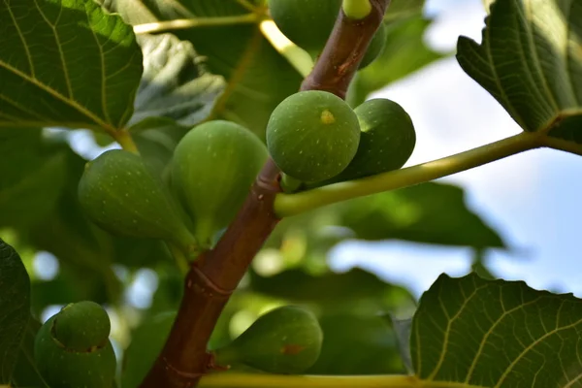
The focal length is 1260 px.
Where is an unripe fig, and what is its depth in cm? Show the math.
Position in the image: (215, 174)
Edge pixels: (198, 241), (229, 121)
Size in pixels = √((229 − 198)² + (241 − 121)²) = 124 px
Actual size ≈ 4.3 cm
Depth = focal length × actual size / size in pixels = 1260 × 4.3 / 124 = 43.7 cm
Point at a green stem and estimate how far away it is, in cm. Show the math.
Position in the image: (404, 175)
Edge pixels: (274, 210), (540, 140)
Size in pixels = √((540 − 274)² + (210 − 140)²) = 275 px
Actual size ≈ 9.0 cm
Depth = focal length × actual size / size in pixels = 1260 × 9.0 / 275 = 41.2 cm
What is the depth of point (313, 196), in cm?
40.7
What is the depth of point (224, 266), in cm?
41.9
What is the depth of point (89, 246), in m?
0.644
